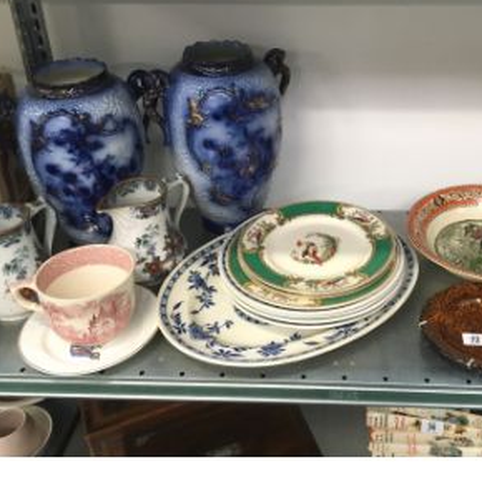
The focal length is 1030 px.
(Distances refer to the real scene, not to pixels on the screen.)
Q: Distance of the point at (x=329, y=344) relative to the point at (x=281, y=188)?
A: 0.48 metres
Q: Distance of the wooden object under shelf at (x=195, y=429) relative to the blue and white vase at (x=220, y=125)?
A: 0.62 metres
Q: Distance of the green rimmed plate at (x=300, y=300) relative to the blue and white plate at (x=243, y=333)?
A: 0.11 metres
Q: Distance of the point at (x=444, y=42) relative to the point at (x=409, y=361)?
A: 0.56 metres
